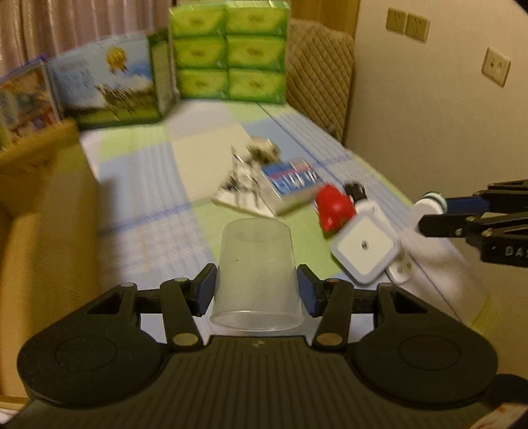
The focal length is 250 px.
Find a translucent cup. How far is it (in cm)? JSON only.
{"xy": [257, 289], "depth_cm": 12.4}
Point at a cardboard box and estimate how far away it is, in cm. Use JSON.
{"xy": [112, 81], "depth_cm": 38.4}
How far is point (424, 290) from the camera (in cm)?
24.0
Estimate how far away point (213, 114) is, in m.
0.510
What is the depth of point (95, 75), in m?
0.367
